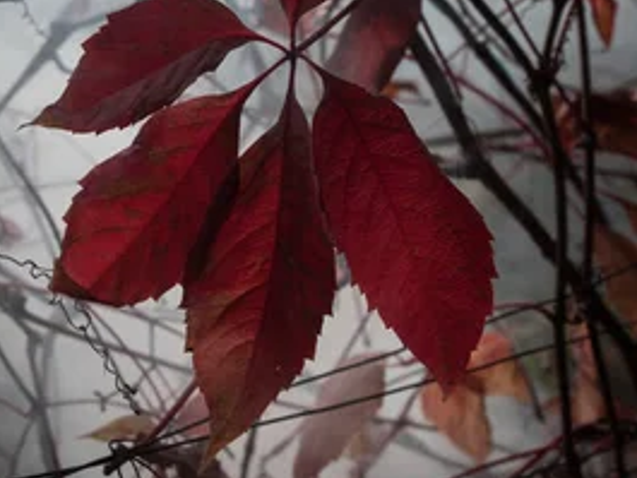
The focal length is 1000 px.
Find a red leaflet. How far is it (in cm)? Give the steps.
Location: (260, 284)
Edges: (207, 457), (294, 102)
Apparent span = sqrt((294 - 207)^2 + (457 - 102)^2) = 366 px
Physical span ≈ 9.6 cm
Depth = focal length * physical span / apparent span = 1000 * 9.6 / 366 = 26.2 cm
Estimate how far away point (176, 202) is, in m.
0.26
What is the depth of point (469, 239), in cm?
25.8
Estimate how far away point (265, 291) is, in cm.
26.0
